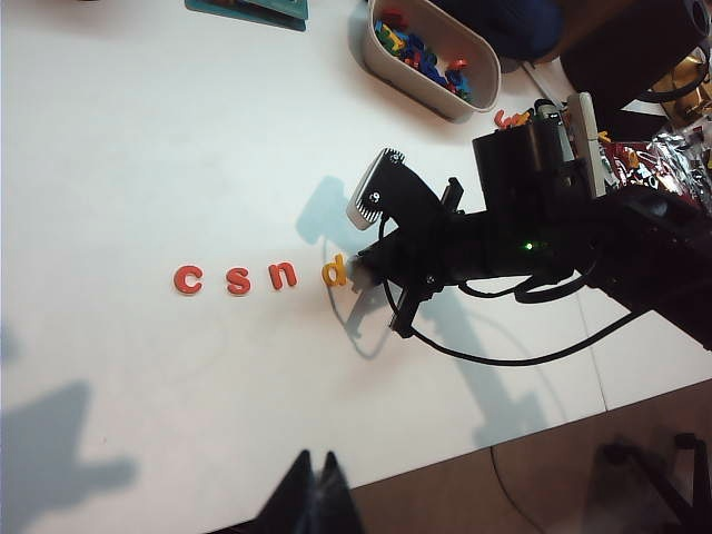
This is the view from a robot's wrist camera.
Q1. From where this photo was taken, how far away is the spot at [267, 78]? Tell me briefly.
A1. Approximately 52.7 cm.

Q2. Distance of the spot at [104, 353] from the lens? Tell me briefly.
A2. Close to 38.9 cm.

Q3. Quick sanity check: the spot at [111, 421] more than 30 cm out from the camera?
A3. yes

